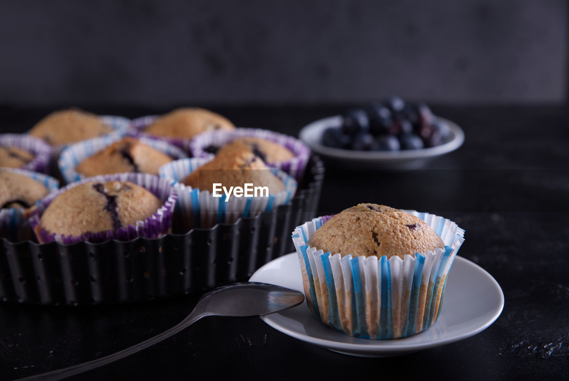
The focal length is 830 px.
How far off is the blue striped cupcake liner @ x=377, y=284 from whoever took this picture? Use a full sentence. From the lens, the blue striped cupcake liner @ x=377, y=284 is about 13.5 in away.
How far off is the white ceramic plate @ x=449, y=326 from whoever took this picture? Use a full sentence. From the lens, the white ceramic plate @ x=449, y=326 is about 13.9 in away.
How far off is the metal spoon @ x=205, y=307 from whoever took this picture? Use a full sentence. From the lens, the metal spoon @ x=205, y=307 is about 14.3 in away.
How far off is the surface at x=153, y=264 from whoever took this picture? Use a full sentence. From the lens, the surface at x=153, y=264 is about 15.9 in away.
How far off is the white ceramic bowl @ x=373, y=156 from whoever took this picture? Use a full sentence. From the lens, the white ceramic bowl @ x=373, y=156 is about 23.7 in away.
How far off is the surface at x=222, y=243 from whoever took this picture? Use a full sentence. From the lens, the surface at x=222, y=243 is about 16.5 in away.
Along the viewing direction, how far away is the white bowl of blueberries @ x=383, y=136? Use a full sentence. The estimated depth of the white bowl of blueberries @ x=383, y=136 from the camera is 25.0 in.
